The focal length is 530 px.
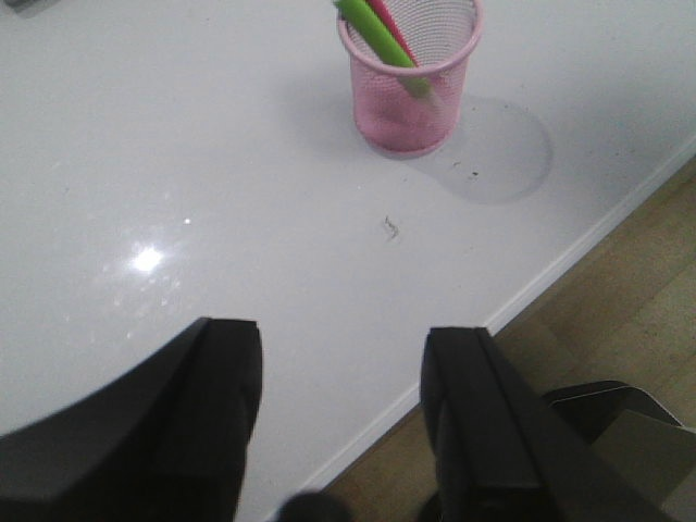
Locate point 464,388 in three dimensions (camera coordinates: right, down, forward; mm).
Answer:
(20, 26, 92)

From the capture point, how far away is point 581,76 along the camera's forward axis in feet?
1.38

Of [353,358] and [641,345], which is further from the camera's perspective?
[641,345]

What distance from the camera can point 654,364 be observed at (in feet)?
3.70

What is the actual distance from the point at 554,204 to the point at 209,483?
355 mm

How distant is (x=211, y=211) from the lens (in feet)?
1.32

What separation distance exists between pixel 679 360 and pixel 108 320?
45.62 inches

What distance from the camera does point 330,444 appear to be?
0.33 meters

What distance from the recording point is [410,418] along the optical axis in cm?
33.5

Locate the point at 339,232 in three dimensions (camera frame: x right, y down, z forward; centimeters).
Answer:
(-0.7, -0.3, 38.8)

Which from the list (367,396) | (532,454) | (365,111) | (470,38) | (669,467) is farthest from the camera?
(669,467)

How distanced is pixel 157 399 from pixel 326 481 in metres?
0.27

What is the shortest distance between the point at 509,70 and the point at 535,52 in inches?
1.07

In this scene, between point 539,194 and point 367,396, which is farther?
point 539,194

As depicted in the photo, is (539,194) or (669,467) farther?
(669,467)

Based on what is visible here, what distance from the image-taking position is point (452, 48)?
0.37m

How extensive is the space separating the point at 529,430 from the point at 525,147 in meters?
0.35

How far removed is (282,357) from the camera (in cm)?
35.6

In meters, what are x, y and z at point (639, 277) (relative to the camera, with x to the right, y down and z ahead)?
(0.649, 0.091, 1.199)

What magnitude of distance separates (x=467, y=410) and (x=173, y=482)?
0.04 metres

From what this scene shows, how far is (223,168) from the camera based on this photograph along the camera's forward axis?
416 millimetres

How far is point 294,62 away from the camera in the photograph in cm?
44.9

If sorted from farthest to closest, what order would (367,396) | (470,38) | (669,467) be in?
(669,467)
(367,396)
(470,38)
